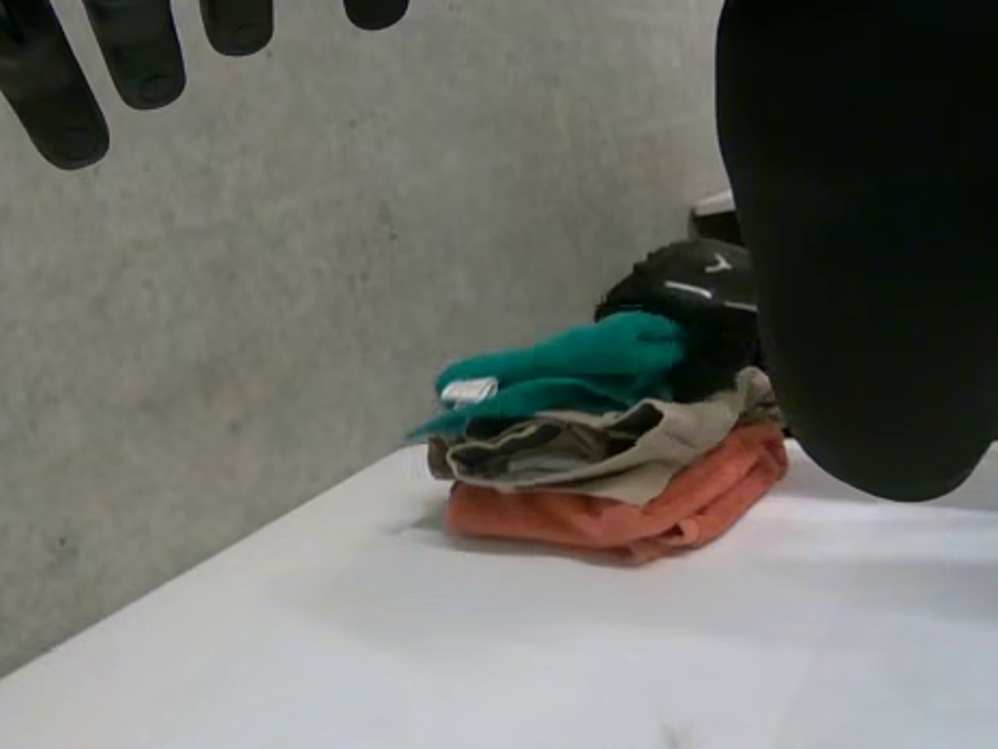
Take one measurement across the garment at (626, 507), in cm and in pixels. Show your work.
Actual span ≈ 22.7 cm
Endpoints: (489, 536), (781, 476)
Span in the image = √((781 - 489)² + (536 - 476)²) = 298 px
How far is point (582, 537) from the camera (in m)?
0.588
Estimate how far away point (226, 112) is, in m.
0.852
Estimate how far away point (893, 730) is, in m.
0.371
